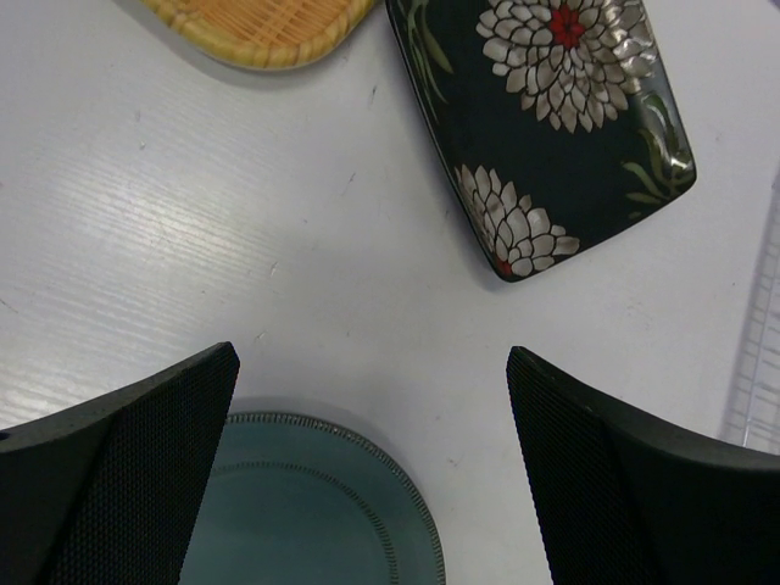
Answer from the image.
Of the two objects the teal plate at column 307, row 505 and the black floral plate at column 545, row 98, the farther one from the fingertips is the black floral plate.
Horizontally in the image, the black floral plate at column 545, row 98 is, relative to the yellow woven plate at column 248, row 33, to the right.
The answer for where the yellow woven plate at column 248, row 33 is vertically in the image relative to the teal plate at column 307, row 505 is up.
